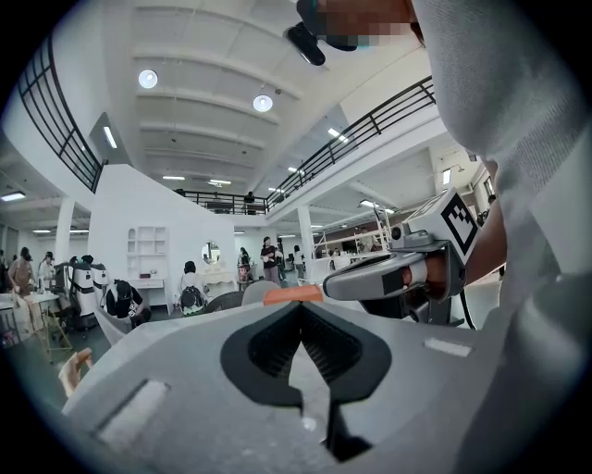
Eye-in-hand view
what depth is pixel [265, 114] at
425 cm

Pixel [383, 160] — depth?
218 cm

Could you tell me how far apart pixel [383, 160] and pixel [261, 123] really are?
504 cm

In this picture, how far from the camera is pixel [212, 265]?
309 cm

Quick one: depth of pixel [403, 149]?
187 cm

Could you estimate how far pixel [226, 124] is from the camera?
436 cm

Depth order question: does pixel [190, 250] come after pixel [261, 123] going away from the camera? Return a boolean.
false

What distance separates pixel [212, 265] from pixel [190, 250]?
65 cm

